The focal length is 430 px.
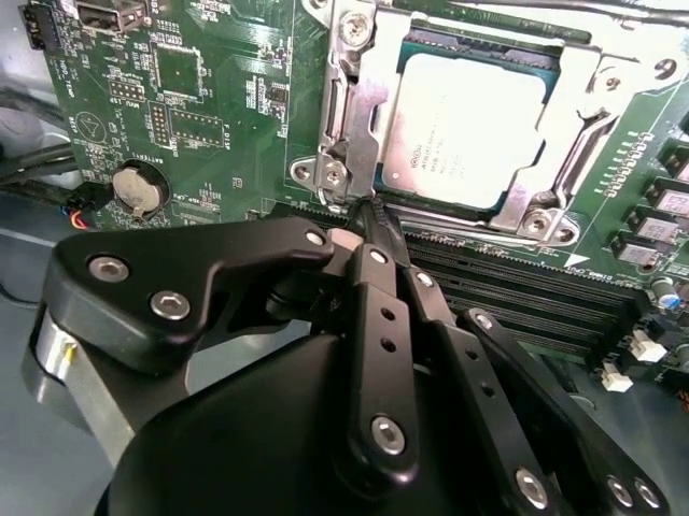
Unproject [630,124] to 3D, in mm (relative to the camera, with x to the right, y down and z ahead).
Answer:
(83, -38, 122)

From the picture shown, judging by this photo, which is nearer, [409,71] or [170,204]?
[409,71]

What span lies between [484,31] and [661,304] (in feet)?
0.370

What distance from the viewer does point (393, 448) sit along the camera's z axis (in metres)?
0.063

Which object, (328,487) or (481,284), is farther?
(481,284)

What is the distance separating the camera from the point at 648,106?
11.8 centimetres

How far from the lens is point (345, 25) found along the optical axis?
11.7cm

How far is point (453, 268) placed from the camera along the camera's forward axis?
0.544 ft

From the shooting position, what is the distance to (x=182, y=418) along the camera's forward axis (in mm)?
61

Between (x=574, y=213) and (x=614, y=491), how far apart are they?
91mm

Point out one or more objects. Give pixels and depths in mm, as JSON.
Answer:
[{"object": "cpu", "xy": [468, 127], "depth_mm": 125}, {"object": "green motherboard", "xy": [215, 97], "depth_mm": 145}]

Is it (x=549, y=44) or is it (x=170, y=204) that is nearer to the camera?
(x=549, y=44)

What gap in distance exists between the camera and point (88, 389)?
0.069 meters

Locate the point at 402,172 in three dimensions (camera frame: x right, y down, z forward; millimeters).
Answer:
(19, -27, 138)

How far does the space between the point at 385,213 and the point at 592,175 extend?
6.7 cm

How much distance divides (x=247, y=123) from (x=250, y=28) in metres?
0.031

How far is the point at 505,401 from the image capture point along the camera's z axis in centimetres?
8.5

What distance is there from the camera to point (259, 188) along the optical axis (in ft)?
0.539
